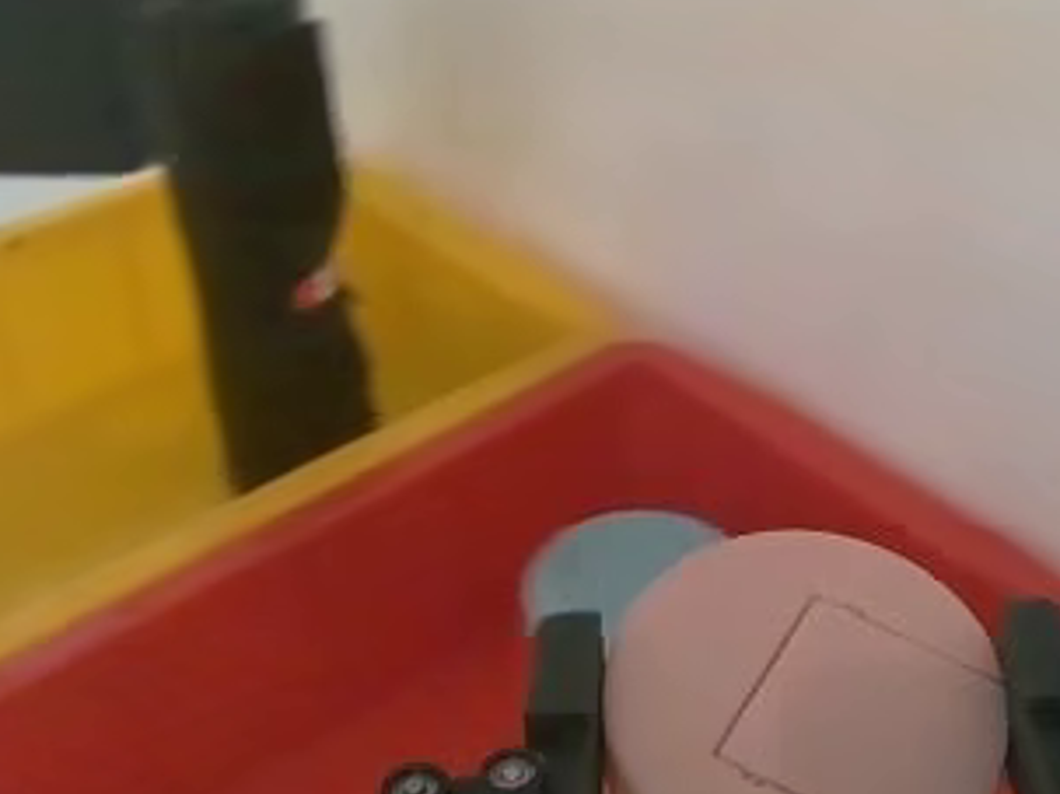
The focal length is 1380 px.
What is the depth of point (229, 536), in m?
0.31
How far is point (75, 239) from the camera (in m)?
0.43
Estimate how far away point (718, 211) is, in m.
0.38
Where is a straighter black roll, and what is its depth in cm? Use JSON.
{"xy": [229, 43], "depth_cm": 30.9}
